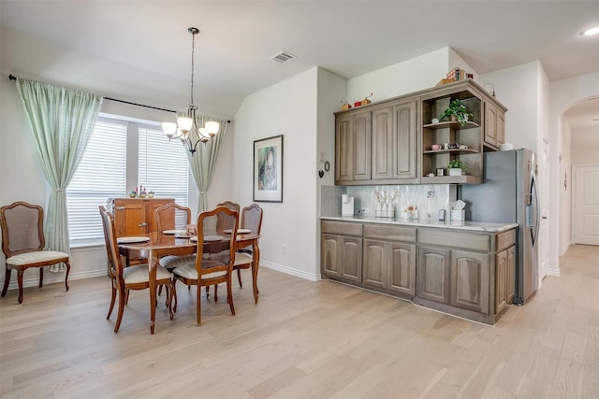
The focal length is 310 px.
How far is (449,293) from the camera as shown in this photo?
312 cm

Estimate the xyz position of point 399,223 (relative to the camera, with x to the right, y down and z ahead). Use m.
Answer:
(1.12, 0.27, 3.50)

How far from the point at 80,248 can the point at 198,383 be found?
3452 mm

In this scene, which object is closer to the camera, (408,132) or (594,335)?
(594,335)

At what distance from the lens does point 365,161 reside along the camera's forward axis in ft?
14.0

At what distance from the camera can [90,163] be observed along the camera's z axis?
4566 millimetres

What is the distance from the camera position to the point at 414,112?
3730mm

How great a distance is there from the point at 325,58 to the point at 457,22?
1.56m

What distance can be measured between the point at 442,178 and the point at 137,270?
3303 mm

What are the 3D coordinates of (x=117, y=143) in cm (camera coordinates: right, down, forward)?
(-281, -87, 482)

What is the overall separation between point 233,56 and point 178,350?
343 cm

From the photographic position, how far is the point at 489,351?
2.39 m

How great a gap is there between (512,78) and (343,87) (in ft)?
7.63

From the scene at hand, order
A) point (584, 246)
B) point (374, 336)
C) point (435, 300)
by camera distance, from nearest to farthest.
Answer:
point (374, 336) < point (435, 300) < point (584, 246)

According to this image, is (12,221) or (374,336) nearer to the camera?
(374,336)

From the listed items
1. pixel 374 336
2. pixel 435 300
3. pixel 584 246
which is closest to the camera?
pixel 374 336

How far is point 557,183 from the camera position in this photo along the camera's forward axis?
16.3ft

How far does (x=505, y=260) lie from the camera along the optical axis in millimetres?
3127

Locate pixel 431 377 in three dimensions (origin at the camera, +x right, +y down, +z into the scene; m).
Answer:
(0.87, 1.17, 2.04)

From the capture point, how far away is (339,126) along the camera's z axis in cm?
461

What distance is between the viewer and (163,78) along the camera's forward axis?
4688 millimetres

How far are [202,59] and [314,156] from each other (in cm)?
195
